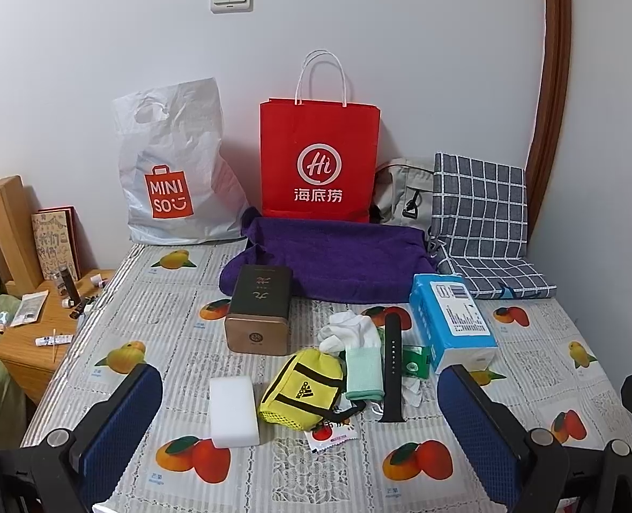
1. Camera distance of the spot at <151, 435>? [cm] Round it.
Around 30 cm.
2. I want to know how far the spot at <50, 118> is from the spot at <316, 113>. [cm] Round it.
Approximately 70 cm.
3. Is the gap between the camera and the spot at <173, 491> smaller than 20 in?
Yes.
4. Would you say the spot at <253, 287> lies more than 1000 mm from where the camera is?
No.
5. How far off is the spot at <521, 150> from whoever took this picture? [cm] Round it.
Somewhere near 75 cm.
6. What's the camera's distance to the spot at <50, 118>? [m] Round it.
0.60 m from the camera.
